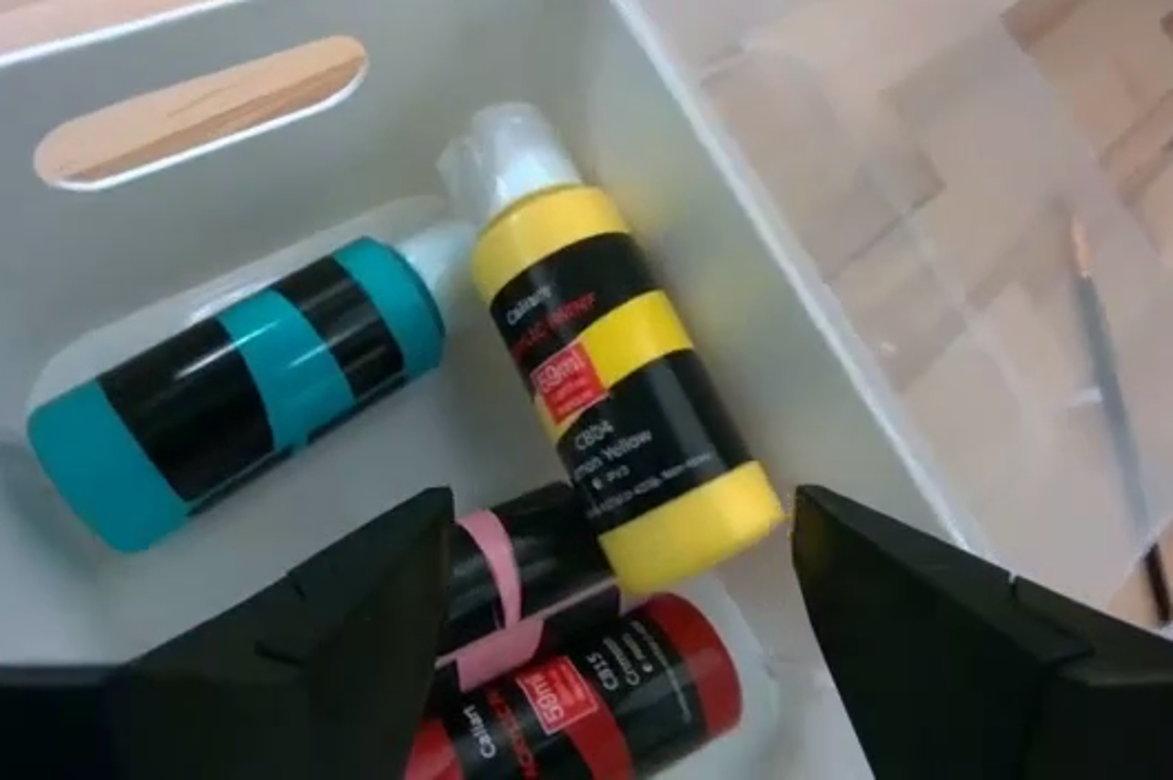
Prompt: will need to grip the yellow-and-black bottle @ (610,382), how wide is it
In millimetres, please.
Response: 32 millimetres

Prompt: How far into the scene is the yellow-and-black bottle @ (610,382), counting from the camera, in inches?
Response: 5.2 inches

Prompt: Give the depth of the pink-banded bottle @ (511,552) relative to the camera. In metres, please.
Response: 0.145 metres

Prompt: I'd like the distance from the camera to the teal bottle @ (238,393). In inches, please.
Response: 5.2 inches

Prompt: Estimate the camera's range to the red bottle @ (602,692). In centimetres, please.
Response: 14.8 centimetres

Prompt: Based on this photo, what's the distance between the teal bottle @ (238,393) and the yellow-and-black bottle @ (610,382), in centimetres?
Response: 6.8 centimetres

